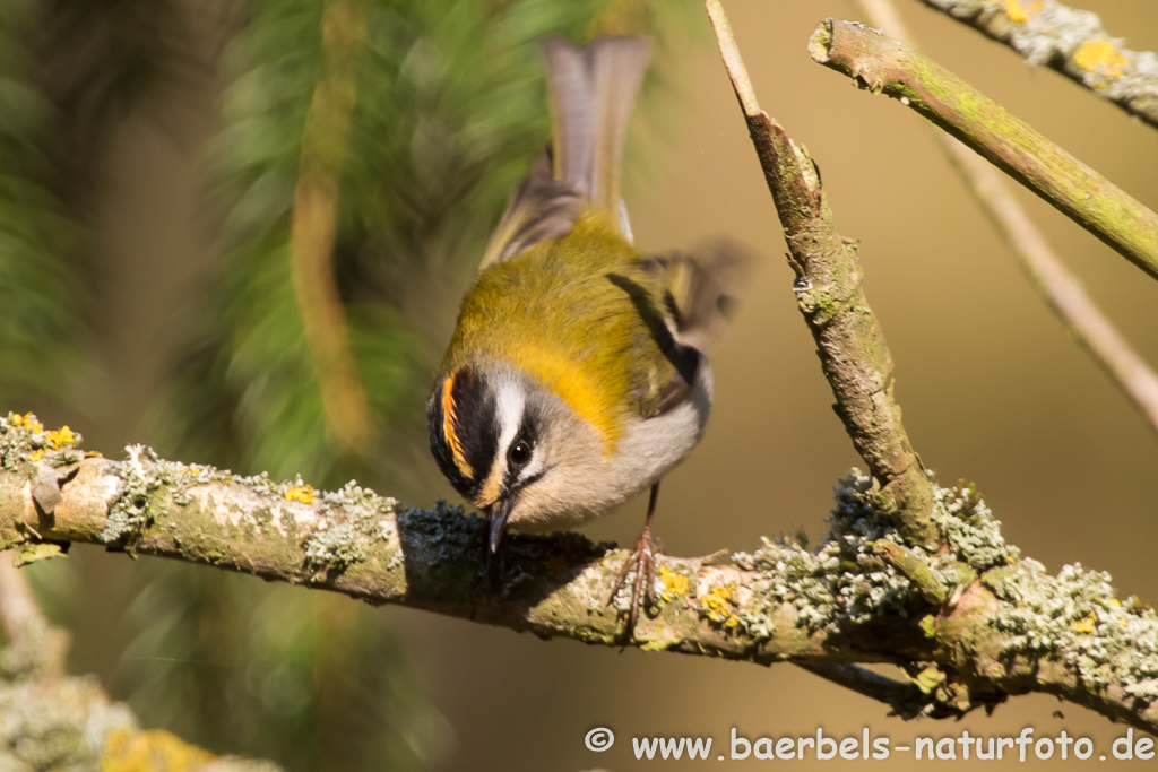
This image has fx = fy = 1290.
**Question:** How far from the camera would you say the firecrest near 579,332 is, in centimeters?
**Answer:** approx. 16.9 centimeters

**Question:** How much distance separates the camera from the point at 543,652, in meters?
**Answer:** approx. 0.211 meters

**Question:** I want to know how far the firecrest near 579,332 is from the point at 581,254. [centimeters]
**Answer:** approx. 1.5 centimeters

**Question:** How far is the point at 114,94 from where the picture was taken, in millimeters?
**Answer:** approx. 159 millimeters

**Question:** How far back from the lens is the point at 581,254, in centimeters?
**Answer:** approx. 18.0 centimeters

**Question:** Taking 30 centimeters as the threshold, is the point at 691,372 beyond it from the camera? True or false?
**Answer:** false

